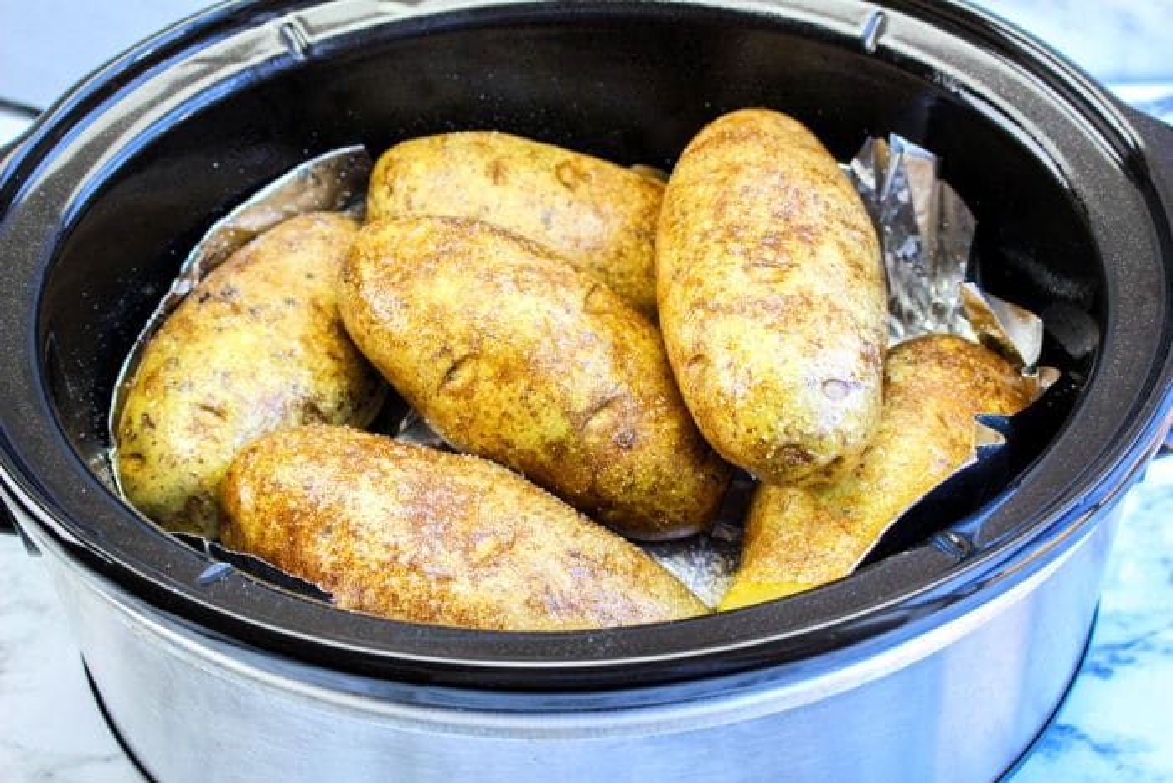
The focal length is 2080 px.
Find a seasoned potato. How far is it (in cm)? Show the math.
Pixel: (434, 537)
Edges: (223, 483), (706, 611)
Apparent span = sqrt((706 - 223)**2 + (611 - 483)**2) = 500 px
Real span ~ 12.5 cm
Depth = focal length * real span / apparent span = 2080 * 12.5 / 500 = 52.0 cm
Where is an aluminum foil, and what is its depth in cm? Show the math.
Pixel: (909, 264)
Edges: (144, 331), (1036, 317)
Apparent span = sqrt((1036 - 144)**2 + (331 - 317)**2) = 892 px
Real span ~ 26.8 cm
Depth = focal length * real span / apparent span = 2080 * 26.8 / 892 = 62.5 cm
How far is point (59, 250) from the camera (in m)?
0.569
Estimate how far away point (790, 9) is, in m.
0.626
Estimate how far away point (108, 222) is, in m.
0.597
